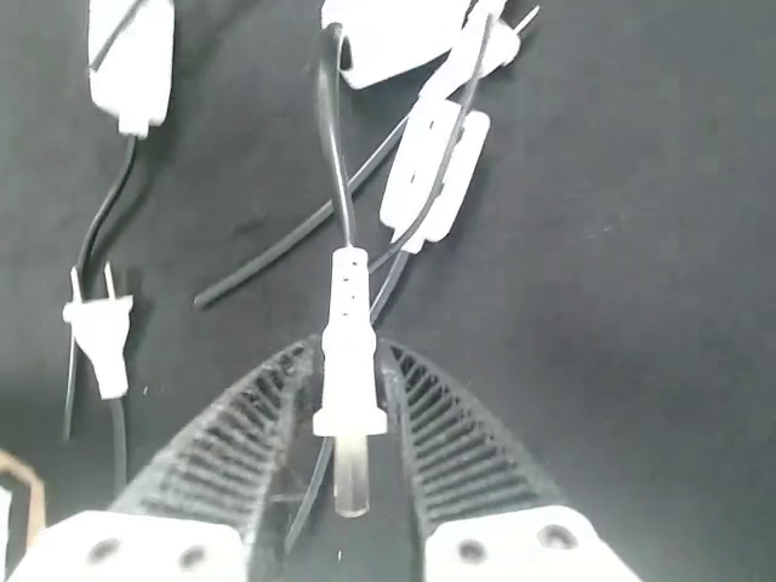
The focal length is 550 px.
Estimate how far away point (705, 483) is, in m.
0.227
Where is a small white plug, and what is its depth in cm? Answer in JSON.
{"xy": [98, 321], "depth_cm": 22.4}
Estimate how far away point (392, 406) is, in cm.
11.3
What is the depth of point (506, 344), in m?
0.230
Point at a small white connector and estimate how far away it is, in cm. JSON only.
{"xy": [130, 81], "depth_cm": 21.0}
